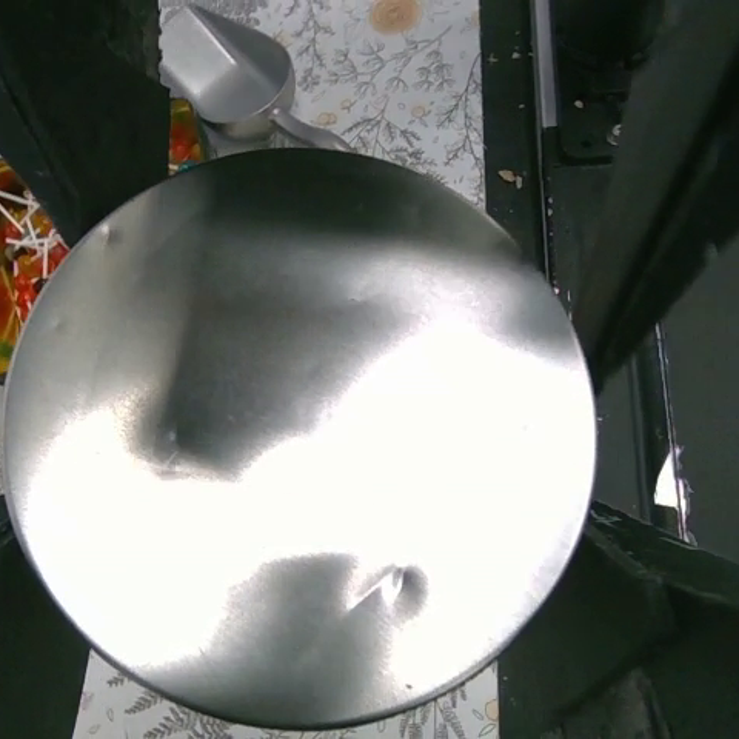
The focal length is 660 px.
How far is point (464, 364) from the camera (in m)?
0.093
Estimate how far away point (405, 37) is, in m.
0.504
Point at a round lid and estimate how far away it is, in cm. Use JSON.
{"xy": [299, 434], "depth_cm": 8.8}
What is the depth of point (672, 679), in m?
0.072
